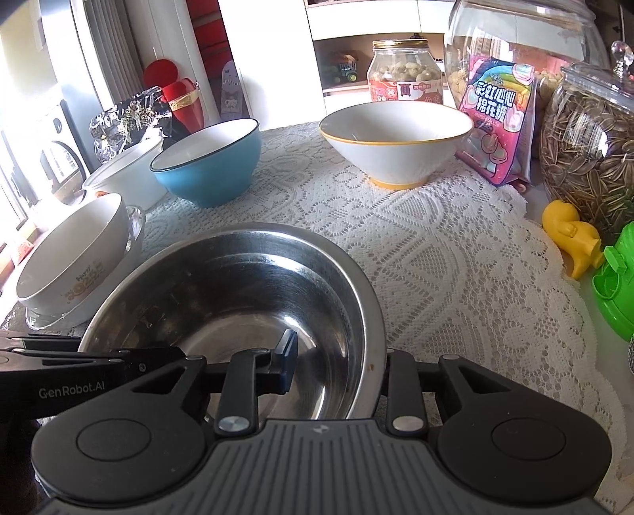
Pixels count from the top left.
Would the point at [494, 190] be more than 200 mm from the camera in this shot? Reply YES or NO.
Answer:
YES
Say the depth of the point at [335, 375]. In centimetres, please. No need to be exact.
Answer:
approx. 14 cm
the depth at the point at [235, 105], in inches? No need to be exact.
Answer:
approx. 68 in
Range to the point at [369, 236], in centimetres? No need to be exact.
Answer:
approx. 24 cm
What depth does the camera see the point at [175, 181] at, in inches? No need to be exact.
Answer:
approx. 11 in
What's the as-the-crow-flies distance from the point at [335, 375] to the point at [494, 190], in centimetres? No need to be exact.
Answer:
approx. 24 cm
